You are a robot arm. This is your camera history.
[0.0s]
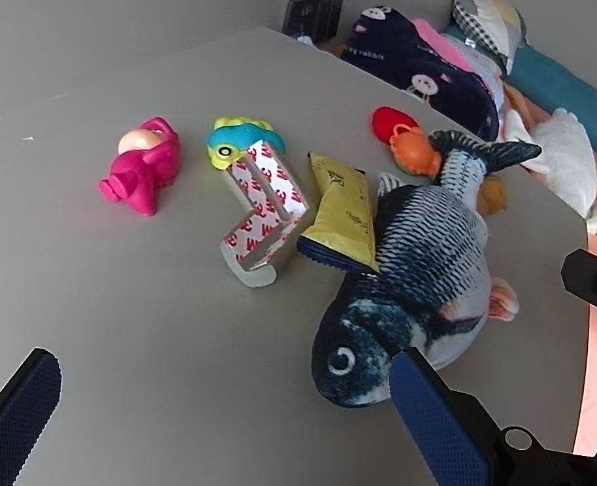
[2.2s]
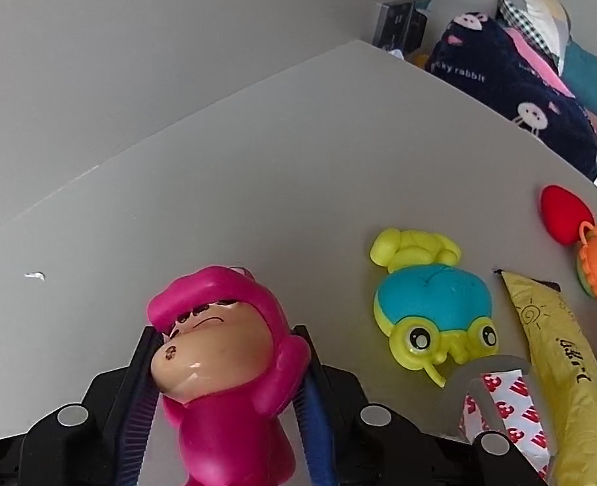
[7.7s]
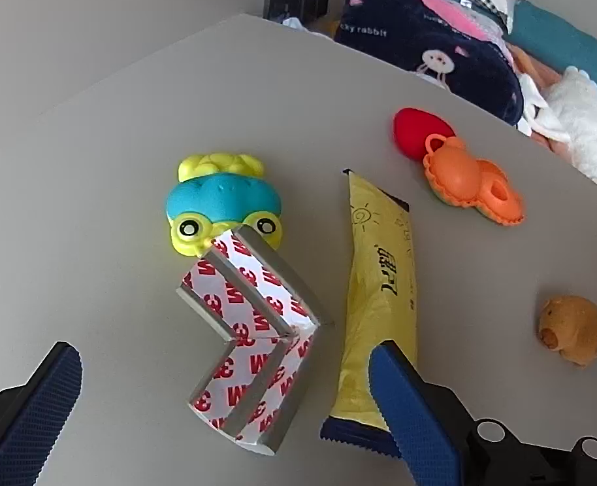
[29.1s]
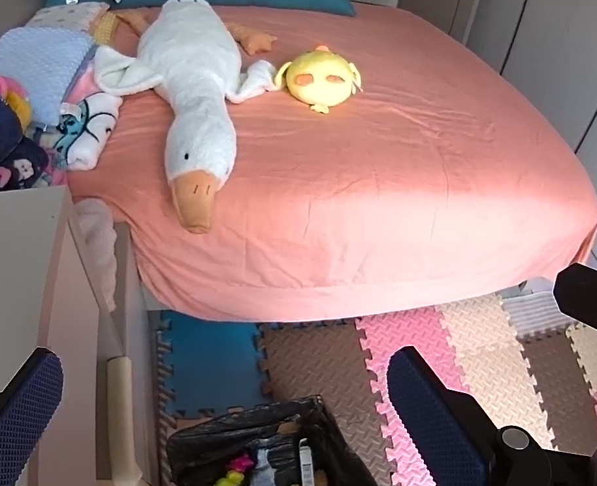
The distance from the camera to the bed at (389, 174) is 87.9 cm.
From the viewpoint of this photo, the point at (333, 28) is 149.7 cm away.
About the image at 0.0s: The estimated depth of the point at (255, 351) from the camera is 19.7 cm.
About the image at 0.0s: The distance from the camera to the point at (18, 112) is 26.5 cm.
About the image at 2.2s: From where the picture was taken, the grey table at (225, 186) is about 20.1 cm away.
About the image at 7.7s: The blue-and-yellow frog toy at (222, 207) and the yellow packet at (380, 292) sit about 7.7 cm from each other.
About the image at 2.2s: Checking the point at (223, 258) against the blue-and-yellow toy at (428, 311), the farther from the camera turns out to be the point at (223, 258).
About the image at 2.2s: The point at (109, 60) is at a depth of 16.0 cm.
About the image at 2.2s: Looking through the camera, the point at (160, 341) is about 9.8 cm away.
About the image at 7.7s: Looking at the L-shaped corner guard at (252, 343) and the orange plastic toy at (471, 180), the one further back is the orange plastic toy.
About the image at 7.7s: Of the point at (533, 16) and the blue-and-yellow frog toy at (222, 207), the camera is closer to the blue-and-yellow frog toy at (222, 207).
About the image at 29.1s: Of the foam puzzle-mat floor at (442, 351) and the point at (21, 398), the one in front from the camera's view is the point at (21, 398).
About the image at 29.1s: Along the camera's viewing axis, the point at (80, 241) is 34.6 cm out.
